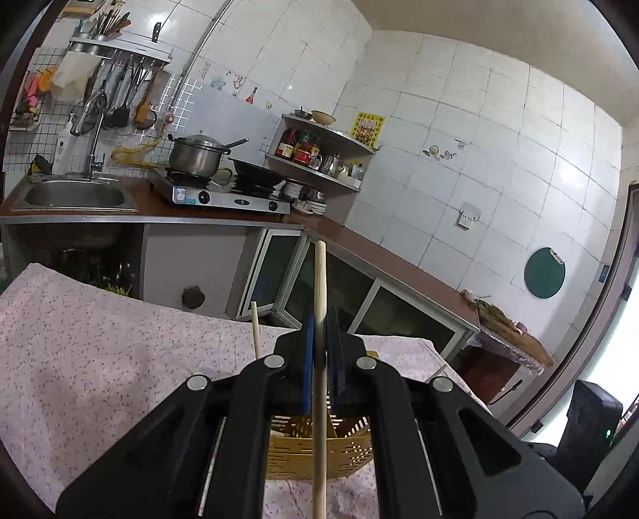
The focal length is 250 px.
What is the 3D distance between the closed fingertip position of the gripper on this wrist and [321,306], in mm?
24

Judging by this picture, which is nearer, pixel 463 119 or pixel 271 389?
pixel 271 389

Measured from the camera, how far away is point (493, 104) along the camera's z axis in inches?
47.93

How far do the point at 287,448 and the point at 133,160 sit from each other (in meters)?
1.360

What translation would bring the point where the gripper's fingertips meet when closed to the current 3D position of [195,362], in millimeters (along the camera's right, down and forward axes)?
(-185, 125, 181)

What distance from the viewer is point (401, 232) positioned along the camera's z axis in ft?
5.620

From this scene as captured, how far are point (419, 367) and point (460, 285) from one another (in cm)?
120.4

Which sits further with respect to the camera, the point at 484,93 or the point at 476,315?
the point at 484,93

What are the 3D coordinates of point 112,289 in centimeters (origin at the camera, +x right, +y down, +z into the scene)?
(-87.1, 14.1, 76.0)

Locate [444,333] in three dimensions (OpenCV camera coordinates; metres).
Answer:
(0.605, 0.377, 1.039)

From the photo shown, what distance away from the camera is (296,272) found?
1.531 metres

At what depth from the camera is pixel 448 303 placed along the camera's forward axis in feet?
3.647

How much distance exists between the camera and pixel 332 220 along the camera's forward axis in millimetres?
2001

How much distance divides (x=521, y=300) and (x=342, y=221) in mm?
1512

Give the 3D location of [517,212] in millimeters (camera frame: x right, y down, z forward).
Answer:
(1327, -289, 1235)

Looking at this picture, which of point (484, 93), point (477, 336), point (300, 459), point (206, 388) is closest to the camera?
point (206, 388)

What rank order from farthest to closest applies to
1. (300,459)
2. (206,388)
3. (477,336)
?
(477,336), (300,459), (206,388)

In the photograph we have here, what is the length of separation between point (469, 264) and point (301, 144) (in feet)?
4.774

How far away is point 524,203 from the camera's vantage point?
1198 millimetres

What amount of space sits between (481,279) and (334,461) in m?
1.633

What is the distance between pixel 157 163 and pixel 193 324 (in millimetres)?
1145

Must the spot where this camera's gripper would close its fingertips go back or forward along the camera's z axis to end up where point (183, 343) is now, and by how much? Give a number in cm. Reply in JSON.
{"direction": "forward", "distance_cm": 20.3}

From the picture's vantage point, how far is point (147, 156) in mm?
994

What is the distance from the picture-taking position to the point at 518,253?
125.0 cm

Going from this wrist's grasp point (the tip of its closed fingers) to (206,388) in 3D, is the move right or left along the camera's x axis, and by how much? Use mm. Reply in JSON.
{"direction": "left", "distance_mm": 34}

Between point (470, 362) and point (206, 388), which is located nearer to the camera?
point (206, 388)

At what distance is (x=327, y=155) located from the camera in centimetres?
174.6
